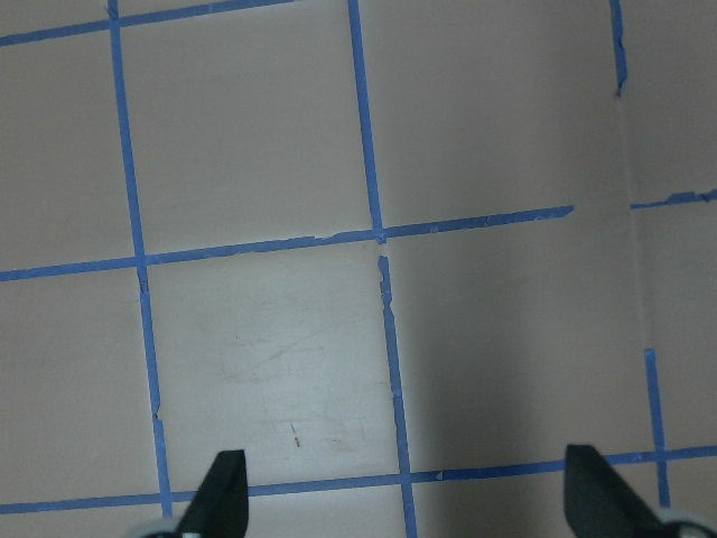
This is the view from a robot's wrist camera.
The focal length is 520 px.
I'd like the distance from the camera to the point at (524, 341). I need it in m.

I'd say 0.496 meters.

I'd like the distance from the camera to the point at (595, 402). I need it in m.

I'd say 0.492 meters.

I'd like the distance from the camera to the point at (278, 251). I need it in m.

I'd say 0.511 meters.

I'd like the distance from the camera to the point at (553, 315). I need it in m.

I'd say 0.494 meters.

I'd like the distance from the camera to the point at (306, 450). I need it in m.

I'd say 0.511 meters.

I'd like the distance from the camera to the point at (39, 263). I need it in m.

I'd say 0.527 meters.

